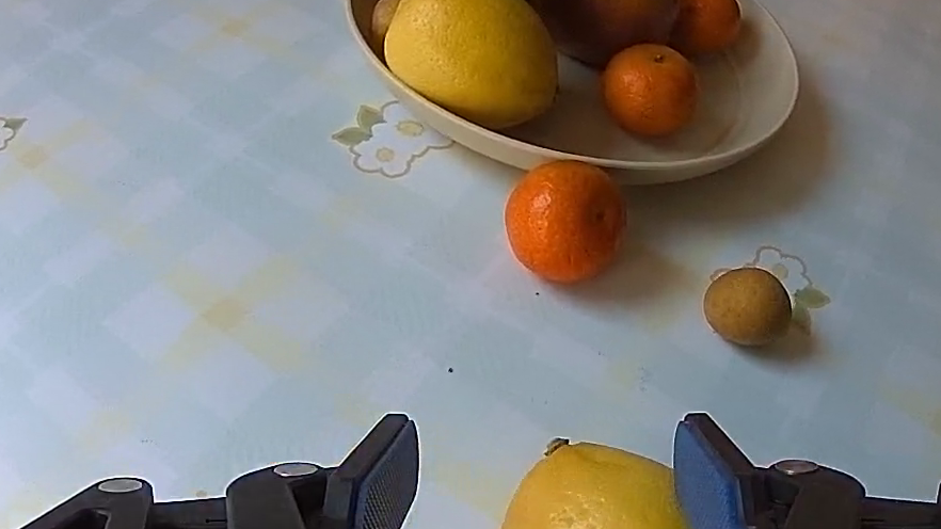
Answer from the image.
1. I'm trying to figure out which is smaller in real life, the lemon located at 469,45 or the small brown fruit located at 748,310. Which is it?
small brown fruit
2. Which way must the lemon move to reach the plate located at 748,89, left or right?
right
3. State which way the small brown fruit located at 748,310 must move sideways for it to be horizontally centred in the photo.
left
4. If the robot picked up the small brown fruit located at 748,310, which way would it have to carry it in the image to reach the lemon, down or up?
up
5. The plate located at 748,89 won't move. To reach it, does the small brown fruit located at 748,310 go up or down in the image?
up
